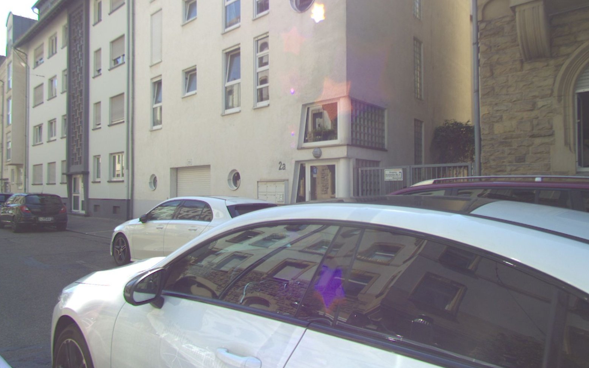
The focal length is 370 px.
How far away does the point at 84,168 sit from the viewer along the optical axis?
20.3 meters

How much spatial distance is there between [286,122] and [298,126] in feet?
1.60

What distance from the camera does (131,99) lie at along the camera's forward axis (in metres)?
17.2

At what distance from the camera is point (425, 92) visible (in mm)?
13321

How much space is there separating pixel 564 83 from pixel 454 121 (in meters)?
9.28

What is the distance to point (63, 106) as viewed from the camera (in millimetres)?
23164

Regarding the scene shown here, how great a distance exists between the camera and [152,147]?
1589cm

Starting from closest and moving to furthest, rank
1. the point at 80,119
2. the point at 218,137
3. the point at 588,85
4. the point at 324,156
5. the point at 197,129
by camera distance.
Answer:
the point at 588,85 → the point at 324,156 → the point at 218,137 → the point at 197,129 → the point at 80,119

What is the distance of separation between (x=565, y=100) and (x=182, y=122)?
39.5 feet

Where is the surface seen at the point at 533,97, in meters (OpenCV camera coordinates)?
(4.39, -1.54, 6.88)

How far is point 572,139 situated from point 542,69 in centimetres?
133

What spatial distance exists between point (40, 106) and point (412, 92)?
26.0 m

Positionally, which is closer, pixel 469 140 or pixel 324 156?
pixel 324 156

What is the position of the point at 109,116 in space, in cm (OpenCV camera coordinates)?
(-942, -334, 1886)

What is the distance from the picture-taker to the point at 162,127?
1537cm

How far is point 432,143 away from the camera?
538 inches

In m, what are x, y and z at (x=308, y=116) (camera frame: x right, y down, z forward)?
(0.41, -1.87, 10.66)

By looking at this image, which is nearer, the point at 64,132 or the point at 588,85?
the point at 588,85

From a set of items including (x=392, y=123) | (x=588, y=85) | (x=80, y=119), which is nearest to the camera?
(x=588, y=85)

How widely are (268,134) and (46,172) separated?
2123cm

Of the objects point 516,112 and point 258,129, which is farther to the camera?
point 258,129

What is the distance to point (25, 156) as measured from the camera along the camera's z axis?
94.2 ft

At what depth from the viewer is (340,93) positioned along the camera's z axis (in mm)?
9574
